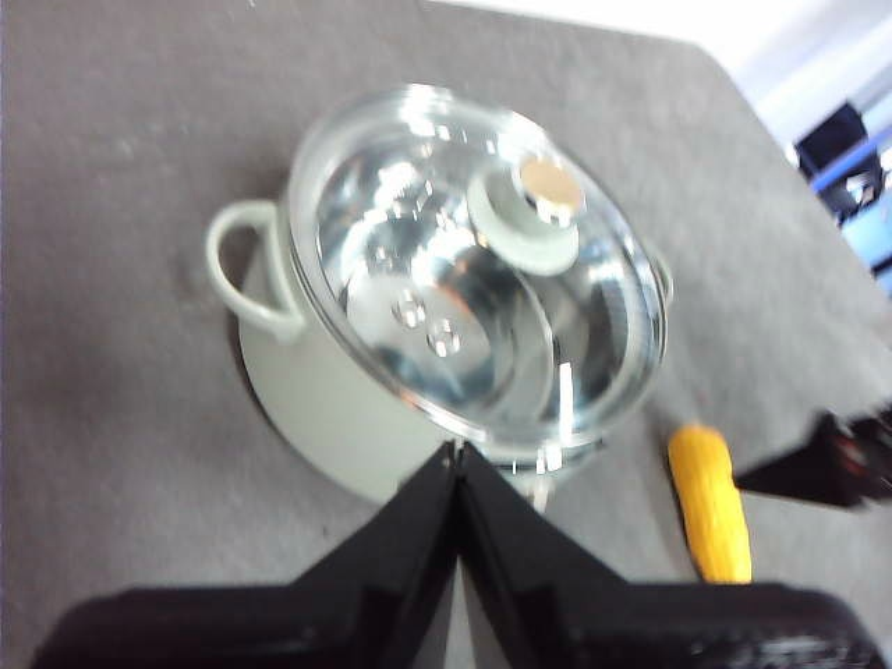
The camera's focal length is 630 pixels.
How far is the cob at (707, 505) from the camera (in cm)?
47.0
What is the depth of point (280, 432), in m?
0.393
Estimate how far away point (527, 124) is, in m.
0.420
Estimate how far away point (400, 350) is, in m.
0.415
